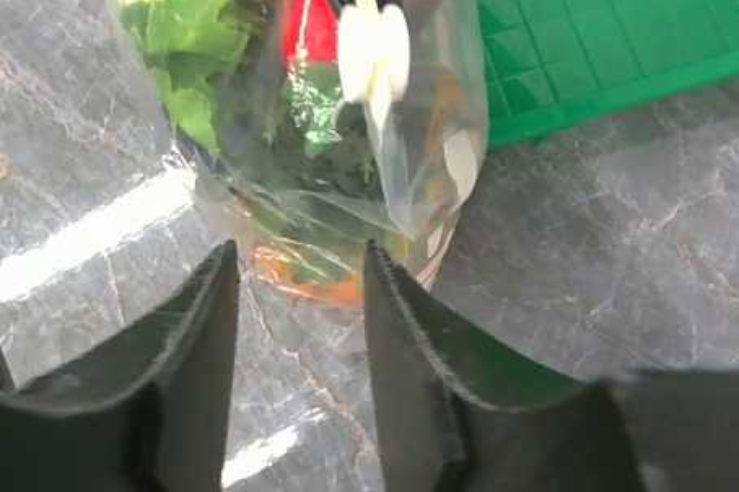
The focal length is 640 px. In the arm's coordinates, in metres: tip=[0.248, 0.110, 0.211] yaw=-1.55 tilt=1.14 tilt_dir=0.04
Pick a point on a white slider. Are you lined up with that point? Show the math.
White slider: pixel (371, 33)
Where the gripper would land if lowered straight down: (326, 320)
Error right in the image ≈ 0.016 m
Error up in the image ≈ 0.032 m
Image right, in the arm's axes = (cos(yaw), sin(yaw)) = (cos(-1.55), sin(-1.55)) = (0.021, -1.000)
Image up, in the arm's axes = (-sin(yaw), cos(yaw)) = (1.000, 0.021)
Move = error right × image right + error up × image up = 0.016 × (0.021, -1.000) + 0.032 × (1.000, 0.021) = (0.032, -0.015) m
New position = tip + move = (0.248, 0.110) + (0.032, -0.015) = (0.280, 0.095) m
Length of the move = √(0.032² + (-0.015)²) = 0.035 m
Lined up (within 0.02 m)? 0.035 ≥ 0.02, so no
